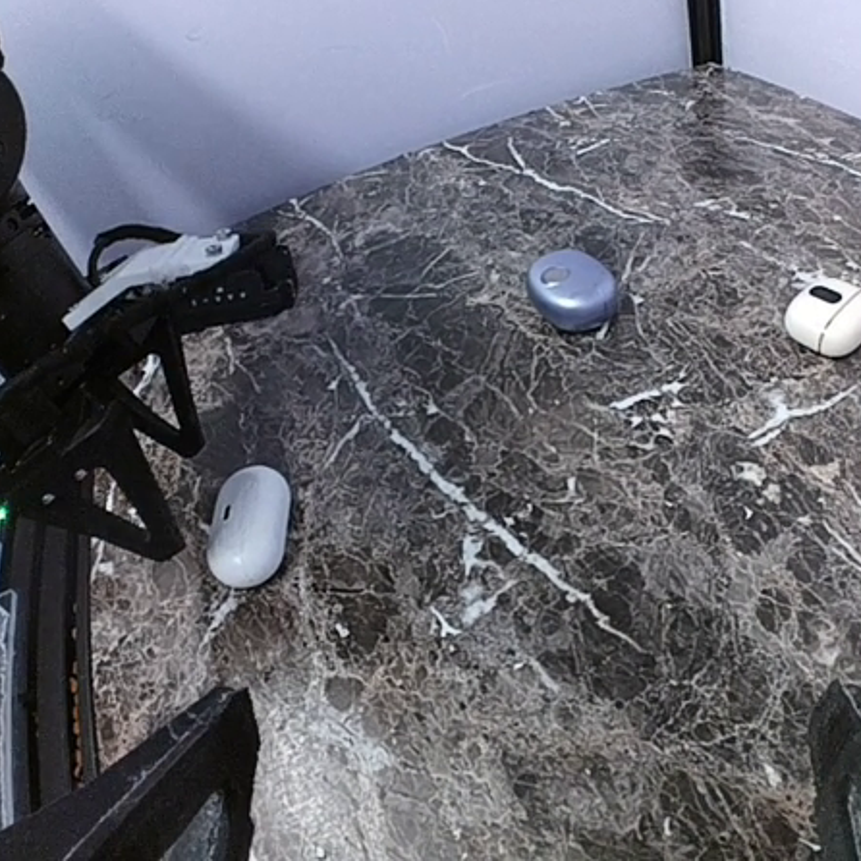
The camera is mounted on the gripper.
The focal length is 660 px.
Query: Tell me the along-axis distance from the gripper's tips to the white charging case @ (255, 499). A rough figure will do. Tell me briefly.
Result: Approximately 18cm.
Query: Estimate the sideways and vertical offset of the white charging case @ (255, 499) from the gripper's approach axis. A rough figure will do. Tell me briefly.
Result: It's 13cm left and 8cm down in the gripper's frame.
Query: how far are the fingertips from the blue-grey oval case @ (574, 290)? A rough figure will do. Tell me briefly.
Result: Roughly 30cm.
